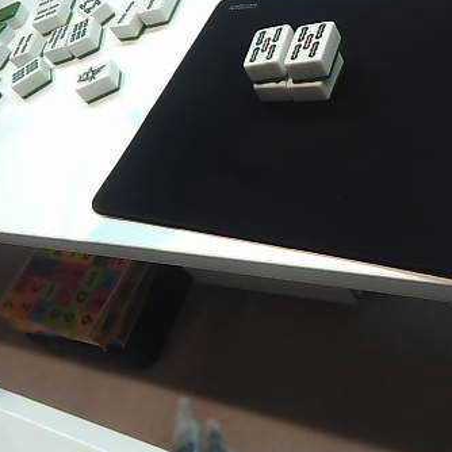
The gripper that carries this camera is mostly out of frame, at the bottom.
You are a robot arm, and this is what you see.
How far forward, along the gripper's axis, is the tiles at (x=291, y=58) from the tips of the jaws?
approx. 409 millimetres
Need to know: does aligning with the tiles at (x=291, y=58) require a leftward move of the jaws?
no
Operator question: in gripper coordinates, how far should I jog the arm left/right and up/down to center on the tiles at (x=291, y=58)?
right by 27 millimetres, then down by 76 millimetres
